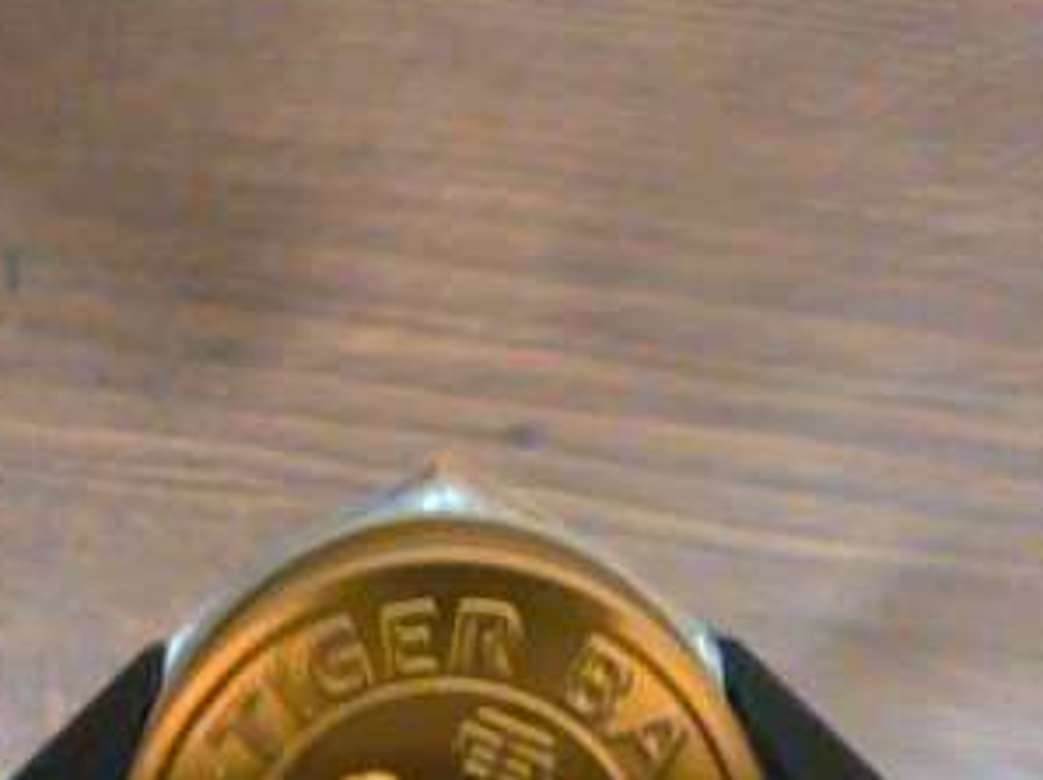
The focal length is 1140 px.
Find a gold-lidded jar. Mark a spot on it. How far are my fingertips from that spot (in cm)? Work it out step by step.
Where the fingertips would meet: pixel (443, 703), depth ≈ 9.5 cm
Gold-lidded jar: pixel (446, 750), depth ≈ 6.9 cm
Forward = object depth - fingertip depth = 6.9 - 9.5 = -2.6 cm
Right of the fingertips ≈ 0.0 cm
Down from the fingertips ≈ -0.6 cm
Total distance = √(forward² + right² + down²) = √((-2.6)² + 0.0² + (-0.6)²) = 2.7 cm
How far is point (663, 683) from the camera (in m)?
0.071
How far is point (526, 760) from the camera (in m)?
0.069
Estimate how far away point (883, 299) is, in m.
0.164
